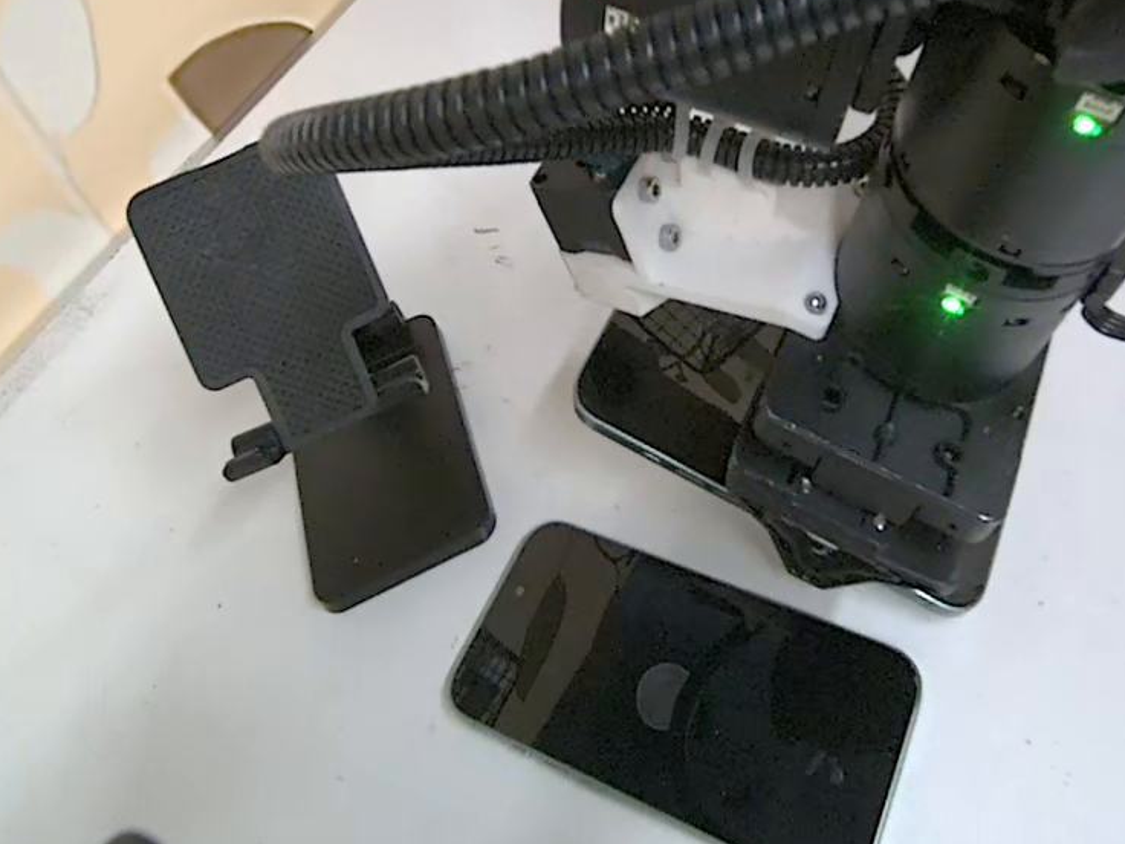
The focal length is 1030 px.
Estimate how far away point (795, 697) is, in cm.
32.4
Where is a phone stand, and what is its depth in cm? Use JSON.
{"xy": [283, 314], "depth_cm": 35.4}
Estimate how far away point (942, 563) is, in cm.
26.9
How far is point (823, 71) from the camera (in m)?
0.186
